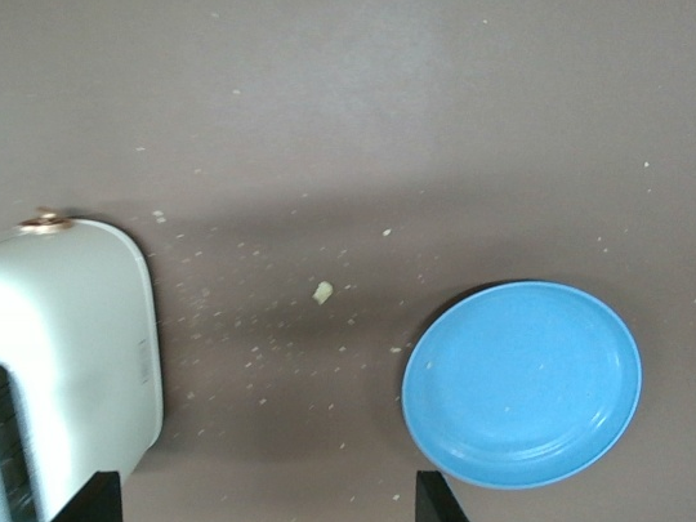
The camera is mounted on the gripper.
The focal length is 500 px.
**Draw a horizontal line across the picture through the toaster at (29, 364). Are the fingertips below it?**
yes

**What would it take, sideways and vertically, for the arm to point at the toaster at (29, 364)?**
155 mm to the left; 7 mm up

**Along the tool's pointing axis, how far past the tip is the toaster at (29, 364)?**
136 mm

